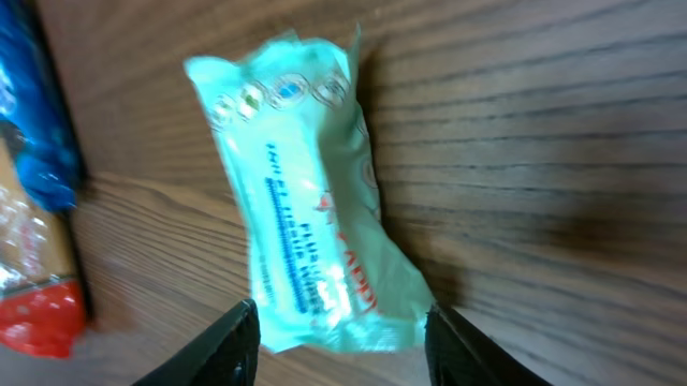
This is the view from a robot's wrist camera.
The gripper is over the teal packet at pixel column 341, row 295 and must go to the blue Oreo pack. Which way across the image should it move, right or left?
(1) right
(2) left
(2)
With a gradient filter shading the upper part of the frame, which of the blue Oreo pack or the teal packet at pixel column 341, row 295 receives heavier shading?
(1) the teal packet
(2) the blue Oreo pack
(2)
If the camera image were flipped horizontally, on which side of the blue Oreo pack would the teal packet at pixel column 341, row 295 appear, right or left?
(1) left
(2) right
(1)
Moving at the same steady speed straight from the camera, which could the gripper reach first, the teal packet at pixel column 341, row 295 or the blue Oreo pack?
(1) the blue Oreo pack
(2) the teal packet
(2)
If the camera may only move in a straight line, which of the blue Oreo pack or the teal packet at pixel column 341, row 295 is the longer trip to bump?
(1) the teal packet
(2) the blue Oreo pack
(2)
